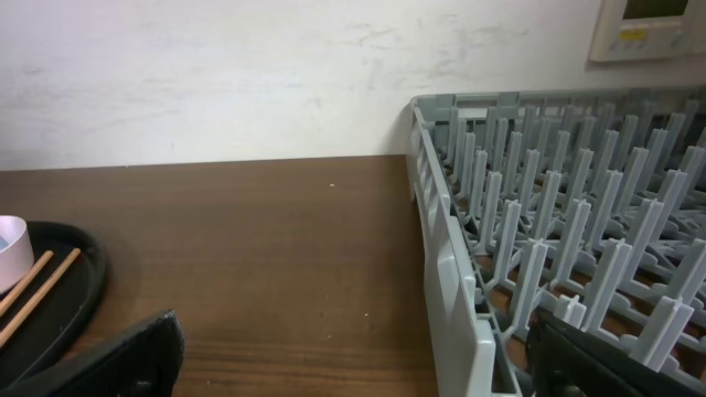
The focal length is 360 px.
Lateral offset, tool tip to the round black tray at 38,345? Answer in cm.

Should be 26.3 cm to the left.

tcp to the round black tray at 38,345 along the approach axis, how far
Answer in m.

0.146 m forward.

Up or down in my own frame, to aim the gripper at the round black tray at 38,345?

It's down in the gripper's frame.

